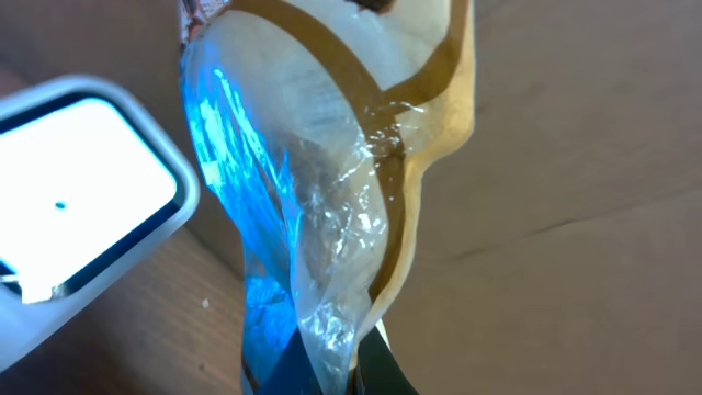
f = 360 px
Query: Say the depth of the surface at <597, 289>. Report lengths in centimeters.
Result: Around 26 centimeters.
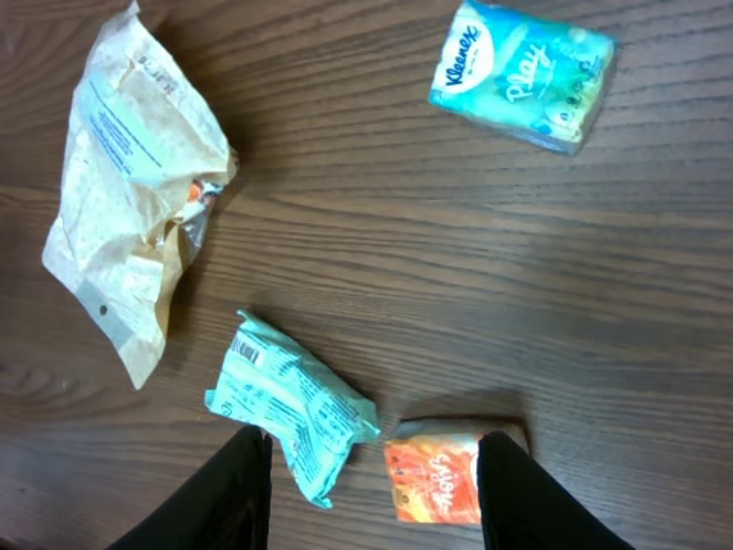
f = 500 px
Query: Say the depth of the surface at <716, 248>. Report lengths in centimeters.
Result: Around 22 centimeters.
